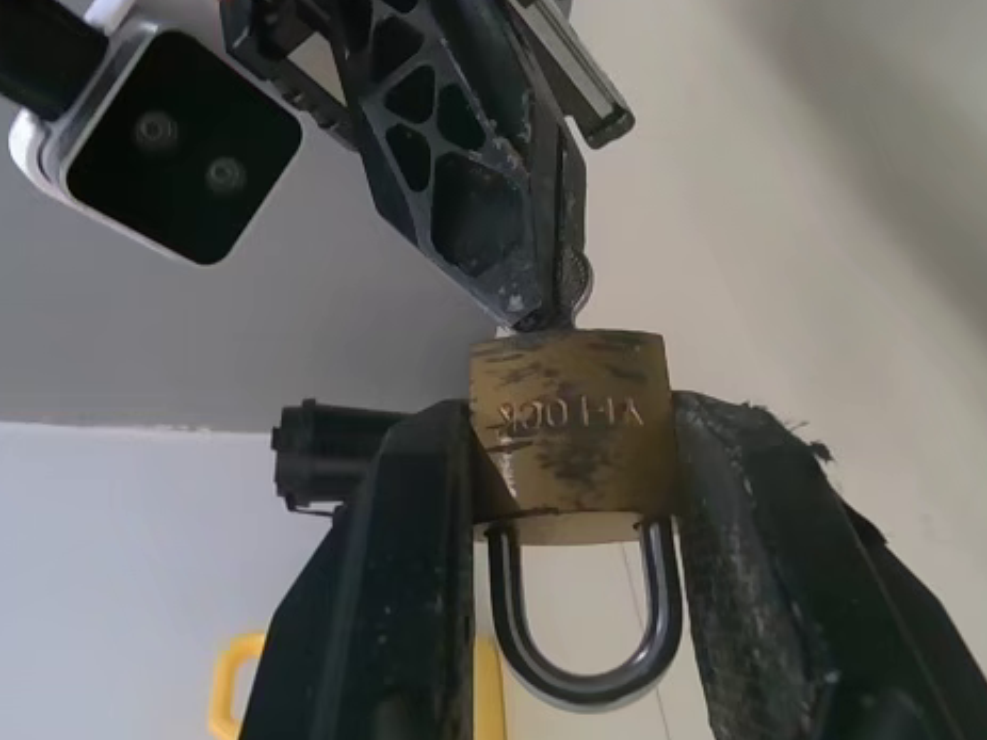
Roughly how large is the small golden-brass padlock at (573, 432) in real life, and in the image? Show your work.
Real size ≈ 2.5 cm
Edge pixels: (567, 330), (580, 543)
Size in pixels = √((580 - 567)² + (543 - 330)²) = 213 px
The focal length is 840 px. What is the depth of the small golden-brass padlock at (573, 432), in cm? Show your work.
Distance = focal length × real size / size in pixels = 840 × 2.5 / 213 = 9.9 cm
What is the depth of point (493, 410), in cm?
9.5
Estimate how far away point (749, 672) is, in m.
0.070
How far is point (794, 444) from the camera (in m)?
0.078
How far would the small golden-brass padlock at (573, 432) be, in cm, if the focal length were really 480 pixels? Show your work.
Distance = focal length × real size / size in pixels = 480 × 2.5 / 213 = 5.6 cm
